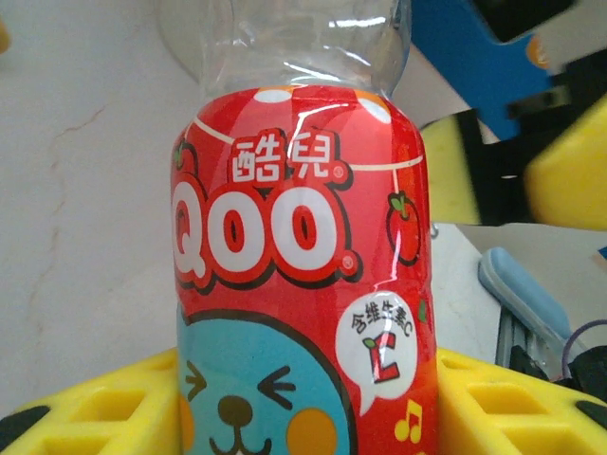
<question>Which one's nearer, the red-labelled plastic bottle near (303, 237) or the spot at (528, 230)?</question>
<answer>The red-labelled plastic bottle near (303, 237).</answer>
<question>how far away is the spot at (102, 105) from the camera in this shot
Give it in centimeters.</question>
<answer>32.1 centimeters, roughly.</answer>
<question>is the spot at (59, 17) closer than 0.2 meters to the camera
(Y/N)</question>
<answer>N.</answer>
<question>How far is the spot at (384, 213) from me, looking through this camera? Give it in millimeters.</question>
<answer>Depth: 63 millimeters.</answer>
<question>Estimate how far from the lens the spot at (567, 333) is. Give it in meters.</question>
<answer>Looks like 0.564 meters.</answer>
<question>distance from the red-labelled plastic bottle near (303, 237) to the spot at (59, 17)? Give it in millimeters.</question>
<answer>417 millimeters</answer>
